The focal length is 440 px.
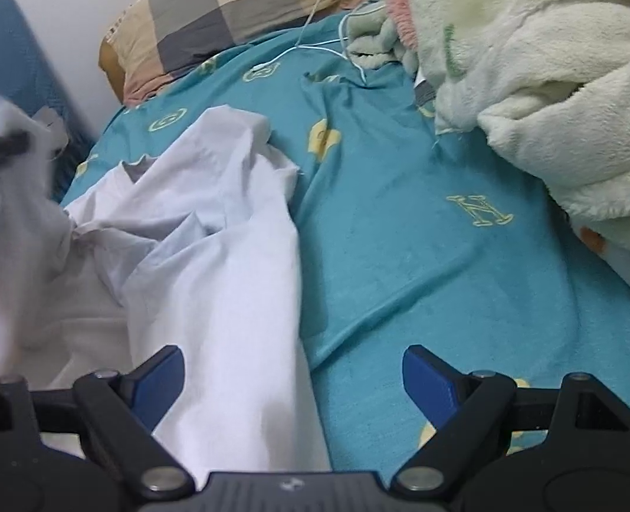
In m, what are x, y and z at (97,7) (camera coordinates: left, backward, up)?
(0.614, -0.996, 0.711)

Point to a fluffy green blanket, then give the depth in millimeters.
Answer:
(612,78), 137 millimeters

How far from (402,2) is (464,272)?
391 mm

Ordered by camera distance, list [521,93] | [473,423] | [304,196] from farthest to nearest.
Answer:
[304,196] → [521,93] → [473,423]

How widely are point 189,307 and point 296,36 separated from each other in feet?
2.211

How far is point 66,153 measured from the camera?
98.0 centimetres

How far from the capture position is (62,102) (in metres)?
1.122

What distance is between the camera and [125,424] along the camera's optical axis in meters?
0.068

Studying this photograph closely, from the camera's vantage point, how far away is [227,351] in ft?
0.792

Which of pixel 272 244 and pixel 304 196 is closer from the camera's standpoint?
pixel 272 244

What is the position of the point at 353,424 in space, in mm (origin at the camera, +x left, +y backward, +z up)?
(-20, -215, -87)

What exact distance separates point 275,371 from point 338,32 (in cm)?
72.7

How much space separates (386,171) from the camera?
384mm

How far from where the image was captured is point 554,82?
190mm

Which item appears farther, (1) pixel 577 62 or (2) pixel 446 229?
(2) pixel 446 229

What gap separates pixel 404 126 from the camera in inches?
18.10

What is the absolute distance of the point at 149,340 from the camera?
0.272 m

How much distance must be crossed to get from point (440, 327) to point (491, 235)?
10.0cm
